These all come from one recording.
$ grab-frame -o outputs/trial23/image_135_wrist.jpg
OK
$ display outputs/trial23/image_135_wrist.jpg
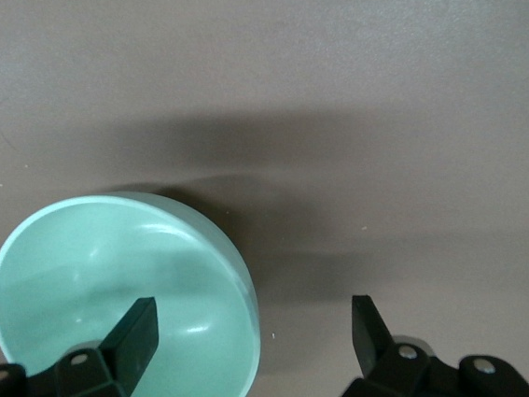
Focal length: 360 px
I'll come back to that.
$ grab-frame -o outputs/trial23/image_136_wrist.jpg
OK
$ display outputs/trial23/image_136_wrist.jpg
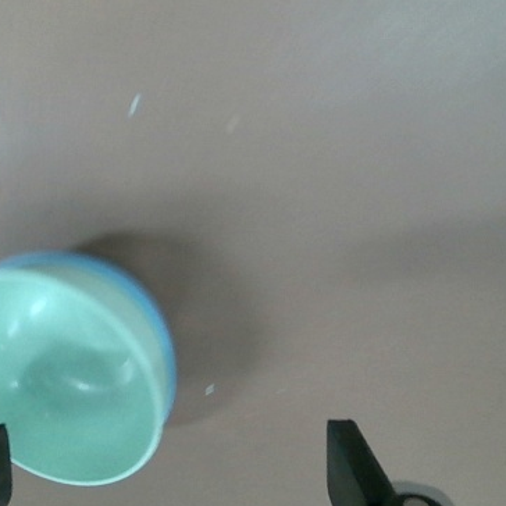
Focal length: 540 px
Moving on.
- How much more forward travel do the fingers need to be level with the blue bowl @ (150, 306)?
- about 148 millimetres
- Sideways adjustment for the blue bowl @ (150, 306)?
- left: 19 millimetres
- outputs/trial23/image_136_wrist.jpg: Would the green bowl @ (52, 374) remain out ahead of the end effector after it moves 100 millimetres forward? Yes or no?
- yes
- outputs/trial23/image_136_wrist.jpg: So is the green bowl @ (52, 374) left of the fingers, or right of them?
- left
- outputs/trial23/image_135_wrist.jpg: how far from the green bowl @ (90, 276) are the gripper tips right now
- about 115 millimetres
